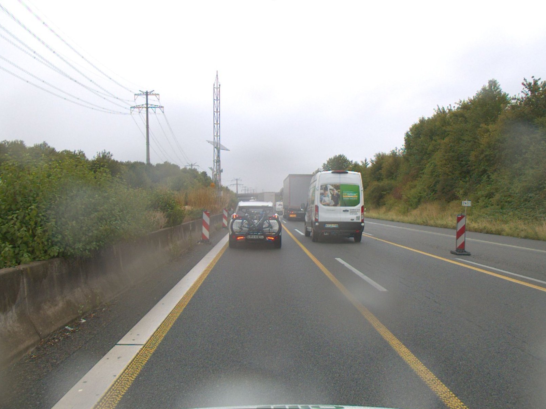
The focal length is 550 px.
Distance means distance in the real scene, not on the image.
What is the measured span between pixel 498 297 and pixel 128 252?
659 centimetres

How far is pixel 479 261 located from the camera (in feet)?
48.5

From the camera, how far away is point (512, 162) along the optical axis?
43914 mm

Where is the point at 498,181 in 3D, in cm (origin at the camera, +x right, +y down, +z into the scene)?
(1587, -151, 3881)

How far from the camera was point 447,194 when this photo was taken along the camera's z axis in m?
55.1

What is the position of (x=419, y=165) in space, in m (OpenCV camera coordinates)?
(18.79, -4.78, 70.82)

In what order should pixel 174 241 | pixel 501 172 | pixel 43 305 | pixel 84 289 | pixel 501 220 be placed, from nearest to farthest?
pixel 43 305 → pixel 84 289 → pixel 174 241 → pixel 501 220 → pixel 501 172

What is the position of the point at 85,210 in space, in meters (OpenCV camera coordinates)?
(-2.56, 0.08, 7.51)

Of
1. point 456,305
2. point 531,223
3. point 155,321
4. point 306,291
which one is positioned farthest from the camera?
point 531,223

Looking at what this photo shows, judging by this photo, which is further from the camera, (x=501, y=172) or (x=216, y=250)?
(x=501, y=172)

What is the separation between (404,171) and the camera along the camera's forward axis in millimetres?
79585

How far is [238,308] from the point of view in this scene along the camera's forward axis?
802cm

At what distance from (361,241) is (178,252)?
9.44 m

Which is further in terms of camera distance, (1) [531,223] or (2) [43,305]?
(1) [531,223]

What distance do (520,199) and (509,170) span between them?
5957 millimetres

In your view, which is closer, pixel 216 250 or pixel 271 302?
pixel 271 302

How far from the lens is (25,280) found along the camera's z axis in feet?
19.3

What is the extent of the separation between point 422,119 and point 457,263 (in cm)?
6293

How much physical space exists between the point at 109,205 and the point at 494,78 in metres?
49.3

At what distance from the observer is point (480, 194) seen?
42631 mm

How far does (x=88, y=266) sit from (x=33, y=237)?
52.5 inches

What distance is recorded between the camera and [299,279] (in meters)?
11.2

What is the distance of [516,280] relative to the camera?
36.7ft
